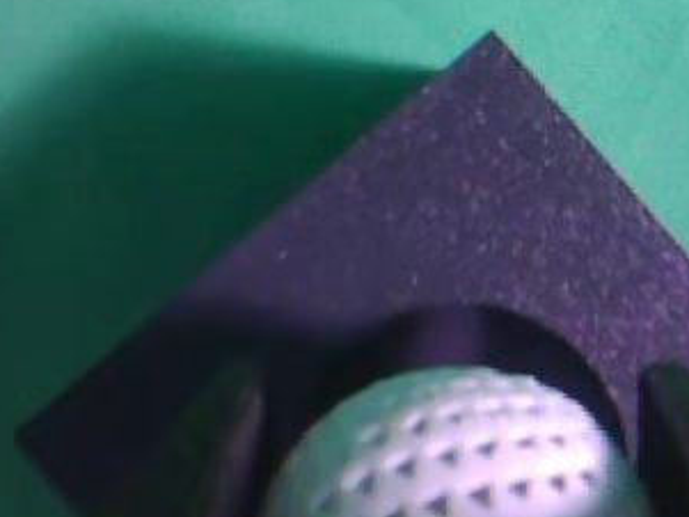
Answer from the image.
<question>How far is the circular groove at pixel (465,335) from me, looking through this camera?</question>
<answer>13.9 cm</answer>
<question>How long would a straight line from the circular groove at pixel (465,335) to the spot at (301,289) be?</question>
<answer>2.4 cm</answer>
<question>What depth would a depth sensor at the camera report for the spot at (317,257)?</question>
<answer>15.0 cm</answer>
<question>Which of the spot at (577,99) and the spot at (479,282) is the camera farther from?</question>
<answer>the spot at (577,99)</answer>
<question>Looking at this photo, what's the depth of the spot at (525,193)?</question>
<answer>14.6 cm</answer>
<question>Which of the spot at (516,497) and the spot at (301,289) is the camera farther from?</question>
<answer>the spot at (301,289)</answer>
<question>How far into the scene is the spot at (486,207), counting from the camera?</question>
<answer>14.6 cm</answer>
